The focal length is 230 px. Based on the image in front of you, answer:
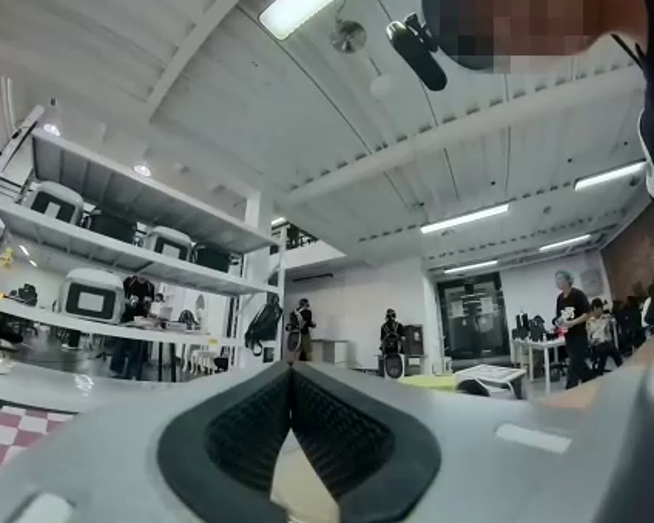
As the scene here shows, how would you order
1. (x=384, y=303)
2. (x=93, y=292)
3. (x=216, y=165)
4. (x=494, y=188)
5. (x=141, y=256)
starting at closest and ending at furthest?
(x=93, y=292) → (x=141, y=256) → (x=216, y=165) → (x=494, y=188) → (x=384, y=303)

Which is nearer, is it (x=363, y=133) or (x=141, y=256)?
(x=141, y=256)

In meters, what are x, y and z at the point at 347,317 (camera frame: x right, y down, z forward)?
(0.574, 1.489, 6.225)

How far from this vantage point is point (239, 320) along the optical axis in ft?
7.762

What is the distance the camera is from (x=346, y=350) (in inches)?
234.58

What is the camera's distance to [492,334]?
673.1 centimetres

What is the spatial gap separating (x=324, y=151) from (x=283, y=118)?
27.30 inches

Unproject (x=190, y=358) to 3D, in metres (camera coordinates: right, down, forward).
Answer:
(-2.786, 2.091, 4.160)

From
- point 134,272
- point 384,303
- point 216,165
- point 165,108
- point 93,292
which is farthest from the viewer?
point 384,303

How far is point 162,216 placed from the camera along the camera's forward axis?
1.612 meters

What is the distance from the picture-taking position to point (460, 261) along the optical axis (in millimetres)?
6272

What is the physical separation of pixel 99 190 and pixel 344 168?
8.639 ft

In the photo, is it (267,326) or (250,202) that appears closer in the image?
(267,326)

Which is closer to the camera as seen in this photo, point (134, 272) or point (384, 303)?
point (134, 272)

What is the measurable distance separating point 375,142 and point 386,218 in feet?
6.230

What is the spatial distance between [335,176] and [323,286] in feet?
14.046

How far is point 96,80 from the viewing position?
3.914ft

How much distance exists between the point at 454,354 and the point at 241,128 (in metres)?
8.340

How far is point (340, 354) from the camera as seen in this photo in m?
5.963

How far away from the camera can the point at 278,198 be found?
324.1 cm

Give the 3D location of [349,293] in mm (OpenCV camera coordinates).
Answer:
(619, 886, 6389)

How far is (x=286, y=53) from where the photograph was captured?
1501 millimetres

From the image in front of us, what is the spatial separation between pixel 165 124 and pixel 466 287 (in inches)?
345.00
